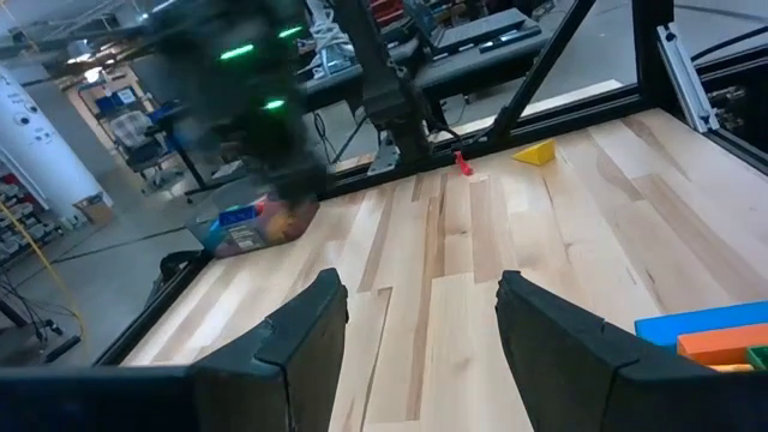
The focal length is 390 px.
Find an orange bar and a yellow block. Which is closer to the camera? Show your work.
Orange bar: at (715, 347), depth ≈ 22.0 cm
Yellow block: at (537, 155), depth ≈ 52.6 cm
Comparison: 22.0 < 52.6
Answer: orange bar
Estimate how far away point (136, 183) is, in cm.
487.1
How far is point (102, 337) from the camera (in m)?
2.433
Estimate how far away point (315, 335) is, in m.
0.072
